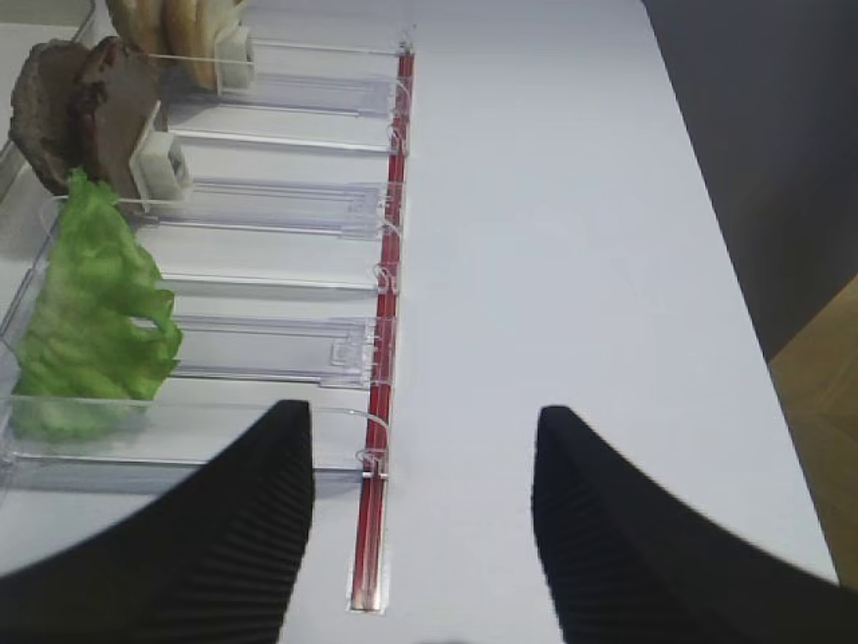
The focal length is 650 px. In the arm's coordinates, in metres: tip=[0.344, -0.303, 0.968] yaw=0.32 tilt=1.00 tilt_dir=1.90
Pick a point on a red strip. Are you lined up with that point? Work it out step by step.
Red strip: pixel (390, 269)
Spot straight below the gripper: (426, 618)
Offset right in the image ≈ -0.022 m
Offset up in the image ≈ 0.181 m
Image right, in the arm's axes = (cos(yaw), sin(yaw)) = (cos(0.32), sin(0.32)) = (0.949, 0.315)
Image up, in the arm's axes = (-sin(yaw), cos(yaw)) = (-0.315, 0.949)
Move = offset right × image right + offset up × image up = -0.022 × (0.949, 0.315) + 0.181 × (-0.315, 0.949) = (-0.078, 0.165) m
Target = tip + move = (0.344, -0.303) + (-0.078, 0.165) = (0.266, -0.138) m
Length of the move = √((-0.078)² + 0.165²) = 0.183 m
Lined up (within 0.02 m)? 0.183 ≥ 0.02, so no
